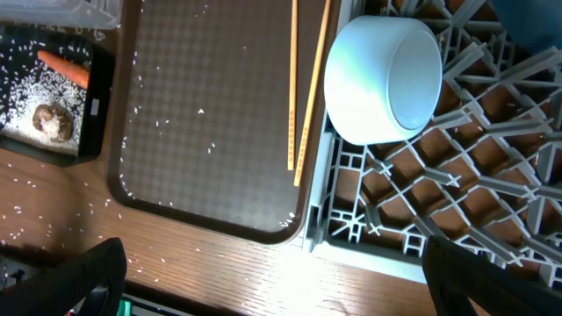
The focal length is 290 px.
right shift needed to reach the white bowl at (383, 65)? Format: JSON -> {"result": true}
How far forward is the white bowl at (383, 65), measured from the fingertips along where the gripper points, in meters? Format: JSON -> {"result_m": 0.148}
